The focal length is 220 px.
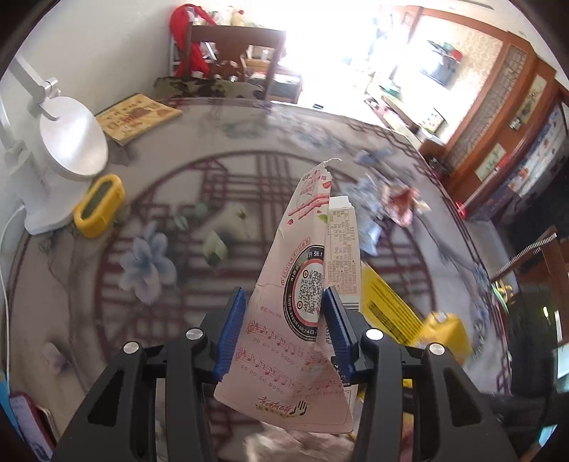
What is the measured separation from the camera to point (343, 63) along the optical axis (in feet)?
11.328

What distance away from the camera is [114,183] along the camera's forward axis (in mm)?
207

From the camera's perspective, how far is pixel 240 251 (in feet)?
0.757

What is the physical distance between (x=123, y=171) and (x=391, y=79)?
4.271 meters

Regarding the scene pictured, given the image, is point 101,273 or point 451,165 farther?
point 451,165

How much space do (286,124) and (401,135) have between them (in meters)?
0.412

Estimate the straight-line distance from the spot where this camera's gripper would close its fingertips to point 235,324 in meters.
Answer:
0.042

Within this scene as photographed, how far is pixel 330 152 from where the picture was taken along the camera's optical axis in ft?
1.251

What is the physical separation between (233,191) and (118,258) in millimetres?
168

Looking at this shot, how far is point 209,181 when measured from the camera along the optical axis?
0.276 metres

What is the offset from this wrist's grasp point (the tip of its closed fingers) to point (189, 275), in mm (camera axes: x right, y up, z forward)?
(-95, -2, 72)

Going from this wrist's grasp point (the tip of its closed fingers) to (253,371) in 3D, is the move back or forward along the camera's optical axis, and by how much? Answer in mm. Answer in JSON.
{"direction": "back", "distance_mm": 33}

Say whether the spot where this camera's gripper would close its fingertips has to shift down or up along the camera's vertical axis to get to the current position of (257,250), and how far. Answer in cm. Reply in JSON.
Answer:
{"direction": "up", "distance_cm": 2.3}

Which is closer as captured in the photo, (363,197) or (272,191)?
(363,197)

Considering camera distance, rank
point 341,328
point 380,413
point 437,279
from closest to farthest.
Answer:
point 380,413, point 341,328, point 437,279

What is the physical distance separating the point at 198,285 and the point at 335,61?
5.247 m

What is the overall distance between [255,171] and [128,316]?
0.250 m

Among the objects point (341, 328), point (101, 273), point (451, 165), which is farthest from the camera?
point (451, 165)

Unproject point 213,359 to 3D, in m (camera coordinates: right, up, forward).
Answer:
(-0.026, -0.044, 0.069)

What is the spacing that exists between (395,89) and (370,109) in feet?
2.022

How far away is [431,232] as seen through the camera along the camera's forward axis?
33.0 centimetres

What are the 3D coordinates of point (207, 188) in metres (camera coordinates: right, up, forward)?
(-0.101, 0.066, 0.269)

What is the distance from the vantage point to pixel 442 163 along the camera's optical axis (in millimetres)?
1941

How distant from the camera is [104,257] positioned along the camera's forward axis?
0.603 ft

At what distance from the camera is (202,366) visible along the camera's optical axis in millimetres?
63

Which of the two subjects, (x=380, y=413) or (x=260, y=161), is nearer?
(x=380, y=413)

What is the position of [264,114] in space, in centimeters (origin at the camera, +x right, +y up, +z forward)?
(-4.4, 27.3, 42.0)
